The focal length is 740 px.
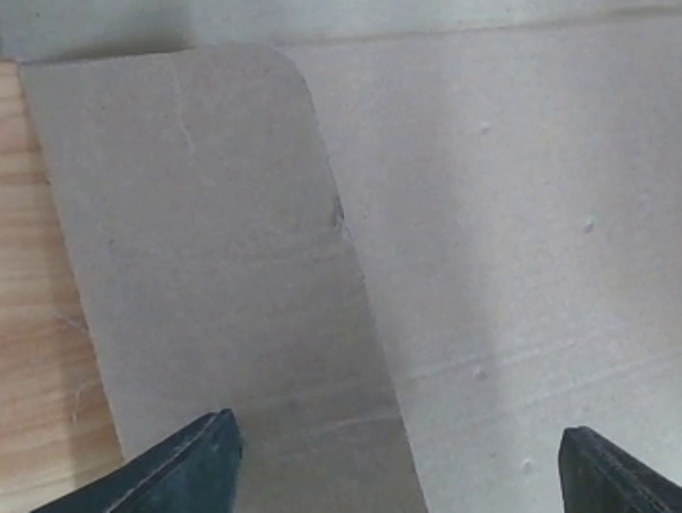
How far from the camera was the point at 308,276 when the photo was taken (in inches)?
7.09

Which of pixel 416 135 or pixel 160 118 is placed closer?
pixel 160 118

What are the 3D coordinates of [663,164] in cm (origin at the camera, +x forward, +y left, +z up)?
(23.0, -10.2, 2.9)

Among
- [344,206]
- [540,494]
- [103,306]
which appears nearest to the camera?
[103,306]

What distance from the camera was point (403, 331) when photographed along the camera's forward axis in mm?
196

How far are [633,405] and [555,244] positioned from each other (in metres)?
0.058

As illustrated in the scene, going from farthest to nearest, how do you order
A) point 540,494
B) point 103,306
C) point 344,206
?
point 540,494
point 344,206
point 103,306

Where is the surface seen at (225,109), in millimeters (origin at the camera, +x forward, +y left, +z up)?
(178, 26, 33)

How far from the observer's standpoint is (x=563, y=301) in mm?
216

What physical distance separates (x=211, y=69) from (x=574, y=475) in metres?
0.119

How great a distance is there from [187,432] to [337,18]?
0.363 ft

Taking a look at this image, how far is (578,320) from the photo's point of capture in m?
0.217

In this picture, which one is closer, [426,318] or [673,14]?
[426,318]

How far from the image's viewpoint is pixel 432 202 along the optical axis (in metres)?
0.200

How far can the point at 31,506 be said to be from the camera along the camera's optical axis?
0.170 metres

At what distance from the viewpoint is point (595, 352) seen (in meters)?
0.219

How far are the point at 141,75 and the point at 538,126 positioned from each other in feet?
0.354

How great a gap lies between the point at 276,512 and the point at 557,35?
0.497 ft

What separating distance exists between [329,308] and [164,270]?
4.0 cm

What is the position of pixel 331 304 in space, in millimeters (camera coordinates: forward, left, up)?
(182, 2, -12)

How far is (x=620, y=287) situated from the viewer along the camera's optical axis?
22.3cm

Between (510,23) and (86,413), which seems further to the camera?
(510,23)

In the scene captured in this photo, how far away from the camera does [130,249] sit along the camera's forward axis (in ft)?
0.546
